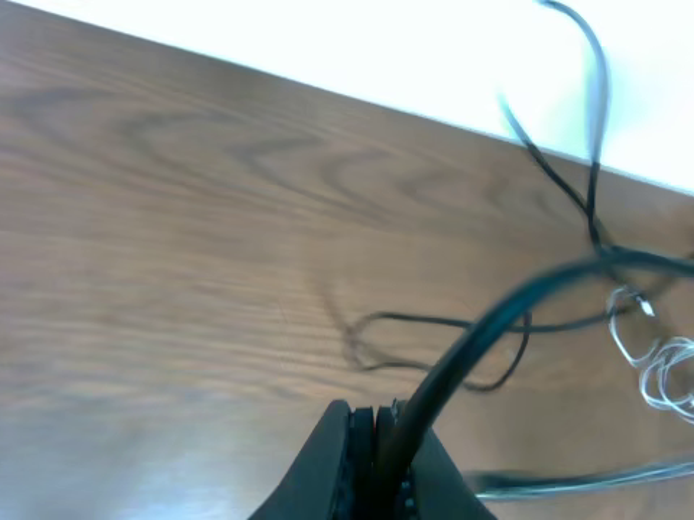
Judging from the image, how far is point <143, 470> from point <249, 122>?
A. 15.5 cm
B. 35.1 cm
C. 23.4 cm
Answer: B. 35.1 cm
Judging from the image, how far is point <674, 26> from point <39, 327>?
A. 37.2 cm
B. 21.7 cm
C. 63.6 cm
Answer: C. 63.6 cm
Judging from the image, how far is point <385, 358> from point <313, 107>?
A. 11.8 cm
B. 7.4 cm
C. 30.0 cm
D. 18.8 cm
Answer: C. 30.0 cm
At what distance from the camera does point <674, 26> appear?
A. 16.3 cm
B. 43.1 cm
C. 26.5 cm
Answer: B. 43.1 cm
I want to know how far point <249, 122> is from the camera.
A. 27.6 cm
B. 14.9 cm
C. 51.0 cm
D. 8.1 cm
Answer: C. 51.0 cm
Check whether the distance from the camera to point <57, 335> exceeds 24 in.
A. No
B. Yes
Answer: A. No
